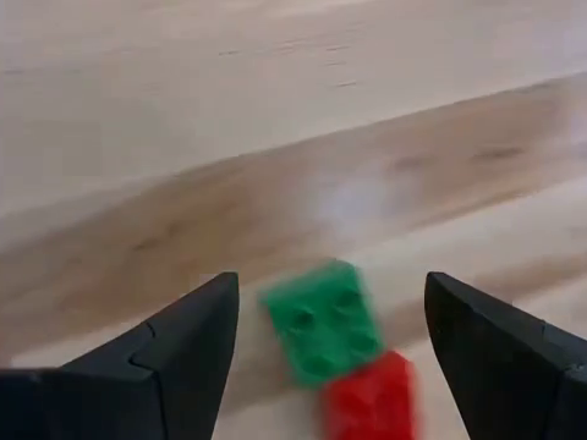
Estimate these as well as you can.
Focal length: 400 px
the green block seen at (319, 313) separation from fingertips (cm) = 1.5
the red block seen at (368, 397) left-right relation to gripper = right
